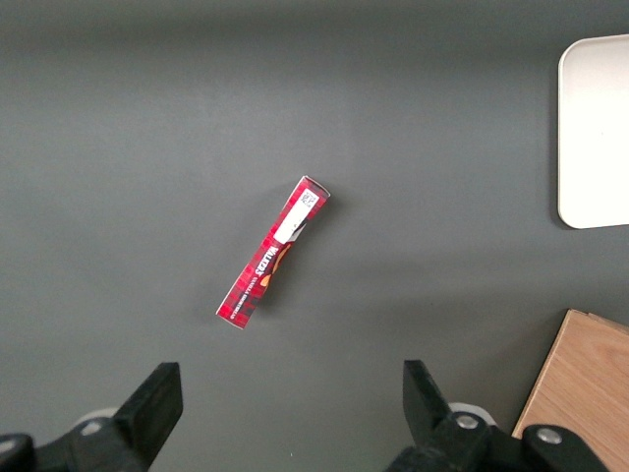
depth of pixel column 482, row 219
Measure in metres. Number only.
0.560

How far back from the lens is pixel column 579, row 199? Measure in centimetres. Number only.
55.7

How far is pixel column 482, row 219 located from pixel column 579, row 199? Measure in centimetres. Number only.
14.5

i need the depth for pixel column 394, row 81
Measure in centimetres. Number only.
52.8

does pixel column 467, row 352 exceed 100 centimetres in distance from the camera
no

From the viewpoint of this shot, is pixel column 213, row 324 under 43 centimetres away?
no

